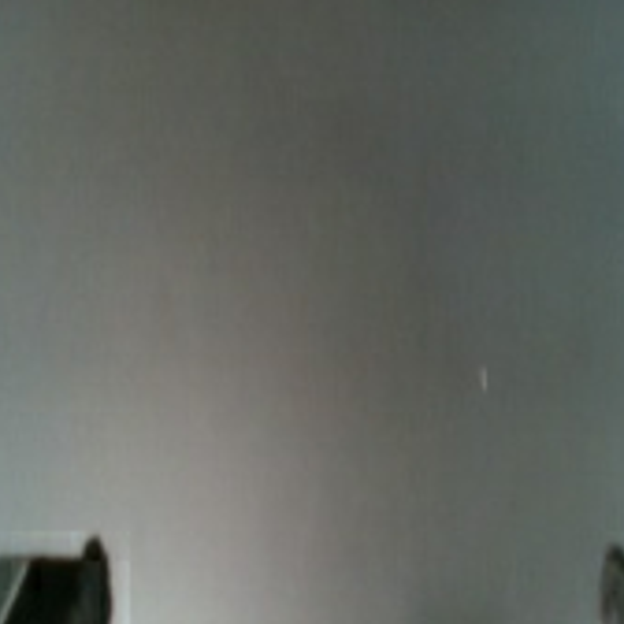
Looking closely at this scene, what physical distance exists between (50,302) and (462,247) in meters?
0.10

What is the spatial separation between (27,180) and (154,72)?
0.112 ft

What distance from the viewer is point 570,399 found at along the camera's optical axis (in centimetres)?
13.8

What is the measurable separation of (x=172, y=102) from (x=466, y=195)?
6.8 centimetres

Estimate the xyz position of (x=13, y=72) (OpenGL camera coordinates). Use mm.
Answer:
(-69, 31, -135)

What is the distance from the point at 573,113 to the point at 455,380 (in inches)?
1.67

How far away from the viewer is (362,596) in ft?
0.49

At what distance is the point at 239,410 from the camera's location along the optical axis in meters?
0.14

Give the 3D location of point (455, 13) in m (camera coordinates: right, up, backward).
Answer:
(0.031, 0.036, -0.126)

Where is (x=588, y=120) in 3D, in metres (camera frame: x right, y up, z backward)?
(0.060, 0.023, -0.128)

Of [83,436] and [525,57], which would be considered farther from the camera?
[83,436]

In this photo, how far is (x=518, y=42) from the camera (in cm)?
12.6

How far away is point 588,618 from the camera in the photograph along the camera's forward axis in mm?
146

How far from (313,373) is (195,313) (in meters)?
0.03

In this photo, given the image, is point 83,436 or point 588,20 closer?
point 588,20

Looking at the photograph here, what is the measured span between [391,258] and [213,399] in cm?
4.7

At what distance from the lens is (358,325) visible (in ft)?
0.45

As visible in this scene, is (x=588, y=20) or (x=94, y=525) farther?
(x=94, y=525)

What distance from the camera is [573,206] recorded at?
13.1 centimetres

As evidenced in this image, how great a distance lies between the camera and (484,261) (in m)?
0.13

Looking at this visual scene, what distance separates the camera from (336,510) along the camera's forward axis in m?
0.15
